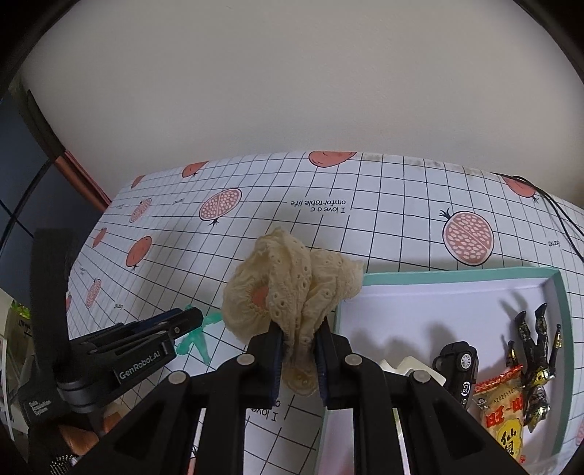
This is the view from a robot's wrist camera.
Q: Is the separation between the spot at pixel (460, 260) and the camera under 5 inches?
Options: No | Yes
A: No
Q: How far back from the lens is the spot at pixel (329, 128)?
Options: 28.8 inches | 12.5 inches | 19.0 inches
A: 12.5 inches
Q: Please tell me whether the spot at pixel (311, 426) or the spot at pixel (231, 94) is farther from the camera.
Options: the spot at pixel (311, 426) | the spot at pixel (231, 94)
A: the spot at pixel (231, 94)
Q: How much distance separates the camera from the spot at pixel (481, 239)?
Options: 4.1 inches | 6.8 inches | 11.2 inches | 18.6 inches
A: 6.8 inches
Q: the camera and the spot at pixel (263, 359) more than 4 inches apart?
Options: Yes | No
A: No
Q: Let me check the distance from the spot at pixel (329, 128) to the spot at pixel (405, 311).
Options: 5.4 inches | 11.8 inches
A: 11.8 inches
